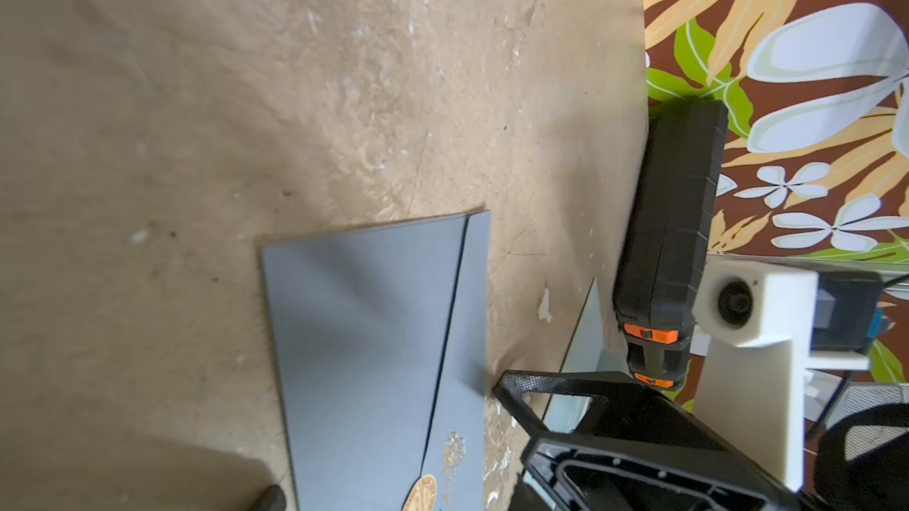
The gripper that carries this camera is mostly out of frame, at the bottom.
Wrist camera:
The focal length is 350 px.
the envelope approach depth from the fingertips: 4.2cm
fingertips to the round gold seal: 0.7cm to the right, 5.5cm down and 3.7cm forward
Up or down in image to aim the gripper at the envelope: up
